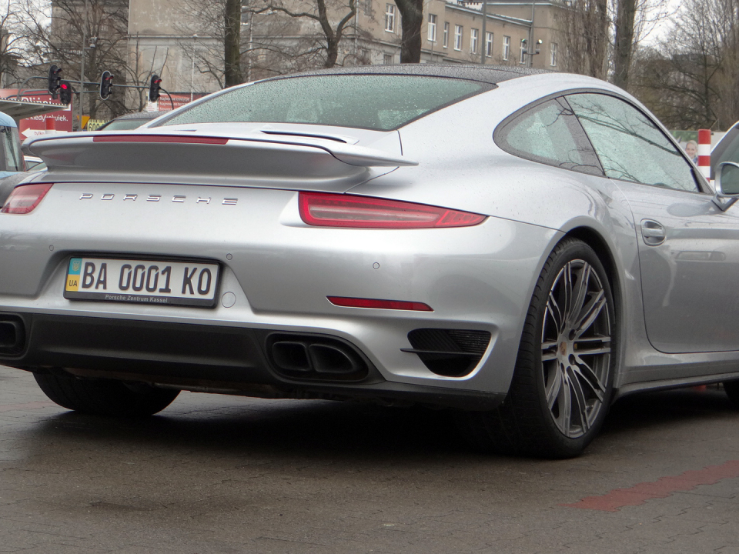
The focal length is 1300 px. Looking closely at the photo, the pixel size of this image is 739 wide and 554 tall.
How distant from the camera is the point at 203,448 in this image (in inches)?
174

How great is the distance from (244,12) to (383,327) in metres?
31.5

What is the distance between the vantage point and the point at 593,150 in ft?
16.2

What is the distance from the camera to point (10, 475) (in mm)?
3844

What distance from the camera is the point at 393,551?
3103mm

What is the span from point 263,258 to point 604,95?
2055mm

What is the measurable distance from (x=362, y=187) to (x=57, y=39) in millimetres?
68378

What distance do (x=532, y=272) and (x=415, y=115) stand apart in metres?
0.70

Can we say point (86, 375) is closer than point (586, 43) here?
Yes

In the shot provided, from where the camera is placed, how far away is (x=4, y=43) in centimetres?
6886

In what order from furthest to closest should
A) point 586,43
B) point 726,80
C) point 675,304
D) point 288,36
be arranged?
1. point 288,36
2. point 726,80
3. point 586,43
4. point 675,304

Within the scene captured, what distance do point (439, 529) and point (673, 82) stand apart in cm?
6068

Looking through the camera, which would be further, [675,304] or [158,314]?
[675,304]

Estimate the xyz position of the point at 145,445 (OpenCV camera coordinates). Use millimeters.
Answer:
(-769, 578, 4467)

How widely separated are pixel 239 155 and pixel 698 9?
5328 centimetres

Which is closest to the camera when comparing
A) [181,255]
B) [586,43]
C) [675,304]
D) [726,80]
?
[181,255]

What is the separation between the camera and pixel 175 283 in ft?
13.2

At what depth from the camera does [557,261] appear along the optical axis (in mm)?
4252

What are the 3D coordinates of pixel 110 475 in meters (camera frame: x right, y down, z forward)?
(-0.78, 0.60, 3.90)

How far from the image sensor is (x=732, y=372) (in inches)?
221

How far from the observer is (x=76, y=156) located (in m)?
4.27

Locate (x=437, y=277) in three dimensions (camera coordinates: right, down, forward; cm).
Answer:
(20, 0, 386)

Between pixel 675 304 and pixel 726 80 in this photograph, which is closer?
pixel 675 304
